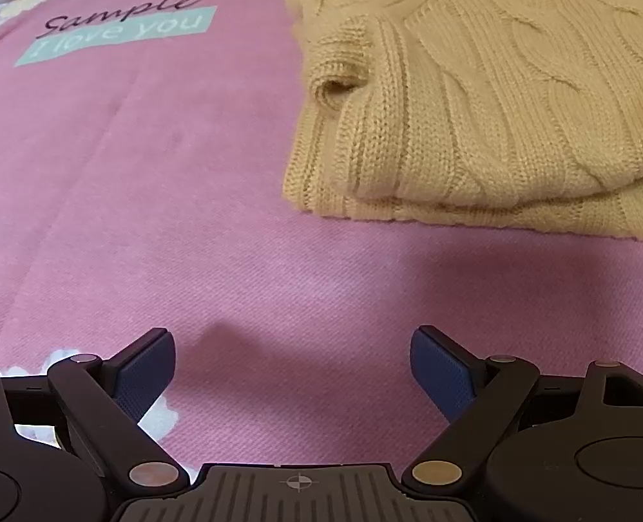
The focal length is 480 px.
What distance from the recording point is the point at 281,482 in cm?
6.4

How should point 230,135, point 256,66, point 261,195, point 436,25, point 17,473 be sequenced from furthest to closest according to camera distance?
point 256,66 → point 230,135 → point 261,195 → point 436,25 → point 17,473

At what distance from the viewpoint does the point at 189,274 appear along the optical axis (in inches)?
8.29

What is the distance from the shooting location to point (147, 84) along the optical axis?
31.6 cm

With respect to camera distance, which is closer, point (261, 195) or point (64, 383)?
point (64, 383)

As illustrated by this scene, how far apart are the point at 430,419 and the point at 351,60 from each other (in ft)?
0.45

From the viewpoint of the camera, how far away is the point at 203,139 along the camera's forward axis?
0.27m

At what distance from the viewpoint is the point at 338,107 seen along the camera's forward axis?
7.18 inches

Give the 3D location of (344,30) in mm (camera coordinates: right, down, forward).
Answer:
(10, -91, 176)

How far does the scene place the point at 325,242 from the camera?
8.57 inches

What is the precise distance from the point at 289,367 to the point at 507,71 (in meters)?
0.15

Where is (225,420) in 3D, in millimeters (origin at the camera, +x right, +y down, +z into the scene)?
(-34, 59, 168)

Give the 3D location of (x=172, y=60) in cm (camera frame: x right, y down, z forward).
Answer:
(-11.4, -15.2, 33.4)

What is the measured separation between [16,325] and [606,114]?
273 mm

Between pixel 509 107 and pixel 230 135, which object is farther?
pixel 230 135

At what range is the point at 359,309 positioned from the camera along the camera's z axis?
19.5 cm

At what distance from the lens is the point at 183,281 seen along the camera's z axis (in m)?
0.21

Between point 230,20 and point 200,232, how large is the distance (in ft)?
0.78

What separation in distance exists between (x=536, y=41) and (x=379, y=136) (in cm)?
9.8

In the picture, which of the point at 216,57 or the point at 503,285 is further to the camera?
the point at 216,57

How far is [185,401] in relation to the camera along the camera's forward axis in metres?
0.17

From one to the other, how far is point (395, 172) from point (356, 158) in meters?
0.01

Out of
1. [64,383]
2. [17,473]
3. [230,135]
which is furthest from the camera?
[230,135]
